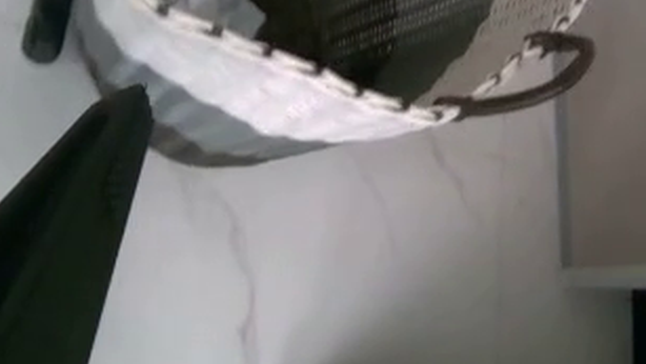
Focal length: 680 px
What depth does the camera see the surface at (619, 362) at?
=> 127.2 centimeters
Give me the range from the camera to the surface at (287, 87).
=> 46.5 centimeters
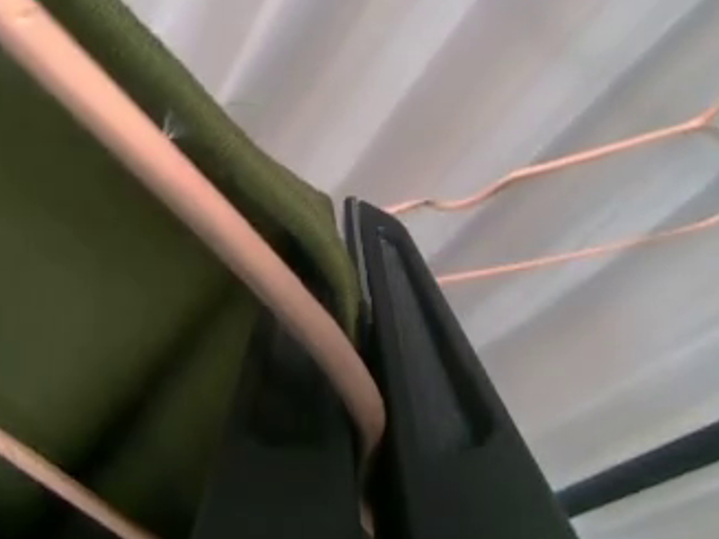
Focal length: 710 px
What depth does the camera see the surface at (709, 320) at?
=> 109.3 centimeters
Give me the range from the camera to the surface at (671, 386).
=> 118.2 centimeters
